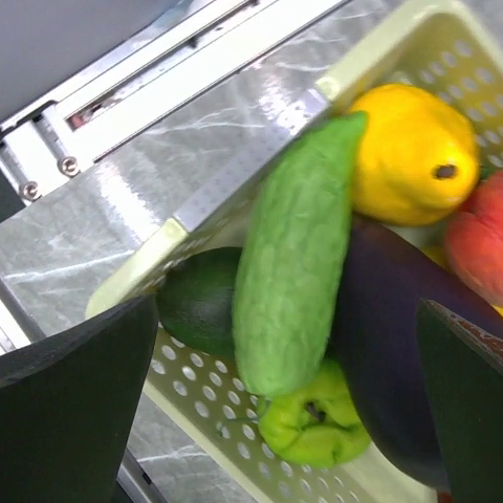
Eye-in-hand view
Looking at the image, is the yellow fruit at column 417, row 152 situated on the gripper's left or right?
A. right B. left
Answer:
A.
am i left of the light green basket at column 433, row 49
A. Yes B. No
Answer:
A.
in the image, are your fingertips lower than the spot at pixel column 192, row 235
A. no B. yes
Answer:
B.
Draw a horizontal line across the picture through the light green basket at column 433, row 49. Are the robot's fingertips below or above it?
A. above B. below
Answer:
B.
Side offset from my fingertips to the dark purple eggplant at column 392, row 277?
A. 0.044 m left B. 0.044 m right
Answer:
B.
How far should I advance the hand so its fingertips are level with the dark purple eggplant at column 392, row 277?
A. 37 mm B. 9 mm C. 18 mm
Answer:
A.
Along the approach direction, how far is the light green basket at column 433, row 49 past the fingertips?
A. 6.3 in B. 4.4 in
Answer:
B.
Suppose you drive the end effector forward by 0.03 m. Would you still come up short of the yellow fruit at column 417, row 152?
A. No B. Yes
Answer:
B.
